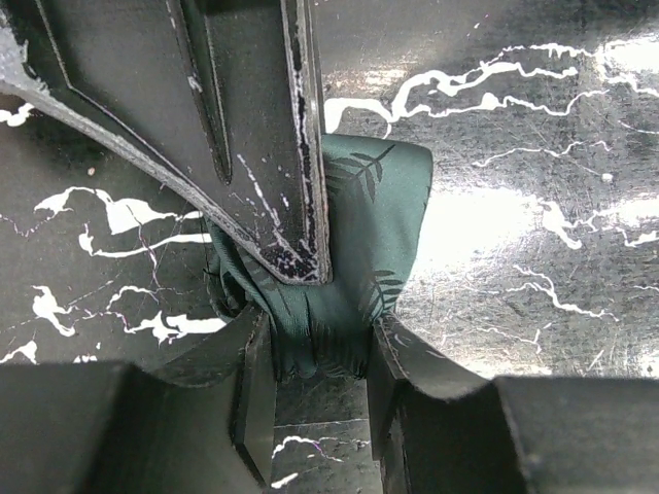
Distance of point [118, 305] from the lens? I'd say 160 millimetres.
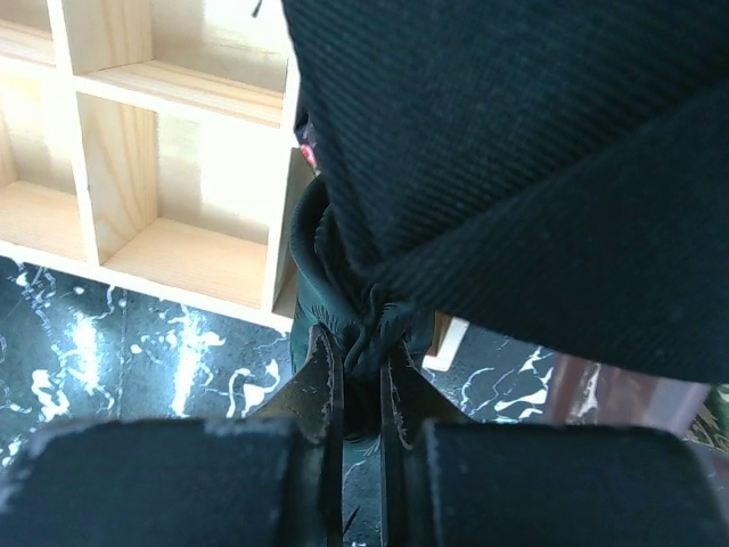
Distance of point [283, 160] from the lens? I'd say 165 millimetres.
